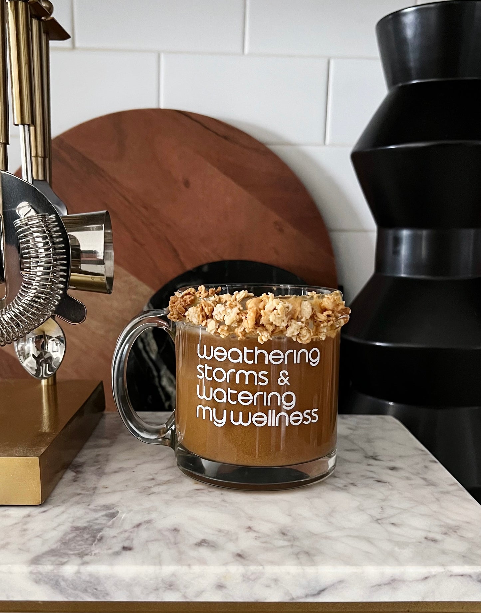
* **the mug handle at 121,380 grasp width:** 1.4 inches
* **camera range to the brown latte drink at 246,383:** 15.5 inches
